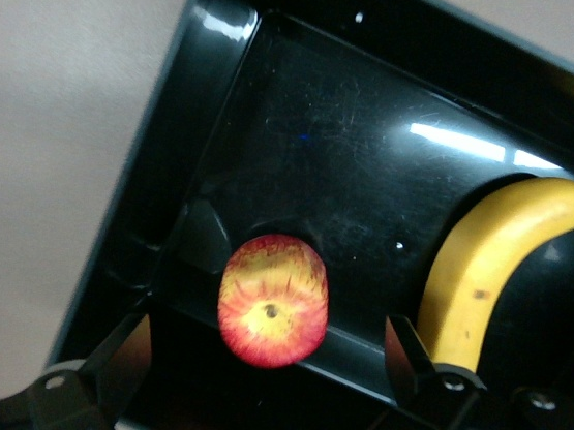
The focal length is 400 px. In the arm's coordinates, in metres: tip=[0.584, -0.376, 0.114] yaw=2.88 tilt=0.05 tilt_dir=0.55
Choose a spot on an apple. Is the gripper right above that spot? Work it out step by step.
Apple: pixel (273, 300)
Spot straight below the gripper: (277, 286)
Offset right in the image ≈ -0.002 m
Offset up in the image ≈ -0.008 m
Image right, in the arm's axes = (cos(yaw), sin(yaw)) = (cos(2.88), sin(2.88)) = (-0.966, 0.259)
Image up, in the arm's axes = (-sin(yaw), cos(yaw)) = (-0.259, -0.966)
Move = offset right * image right + offset up * image up = -0.002 * (-0.966, 0.259) + (-0.008) * (-0.259, -0.966) = (0.004, 0.007) m
Goal = tip + move = (0.584, -0.376) + (0.004, 0.007) = (0.588, -0.369) m
Length of the move = sqrt(0.004^2 + 0.007^2) = 0.008 m
Lined up (within 0.02 m)? 0.008 < 0.02, so yes
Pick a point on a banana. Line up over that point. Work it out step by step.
Banana: pixel (475, 276)
Spot straight below the gripper: (277, 286)
Offset right in the image ≈ 0.117 m
Offset up in the image ≈ -0.004 m
Image right, in the arm's axes = (cos(yaw), sin(yaw)) = (cos(2.88), sin(2.88)) = (-0.966, 0.259)
Image up, in the arm's axes = (-sin(yaw), cos(yaw)) = (-0.259, -0.966)
Move = offset right * image right + offset up * image up = 0.117 * (-0.966, 0.259) + (-0.004) * (-0.259, -0.966) = (-0.112, 0.034) m
Goal = tip + move = (0.584, -0.376) + (-0.112, 0.034) = (0.472, -0.342) m
Length of the move = sqrt((-0.112)^2 + 0.034^2) = 0.117 m
Lined up already (within 0.02 m)? 0.117 >= 0.02, so no
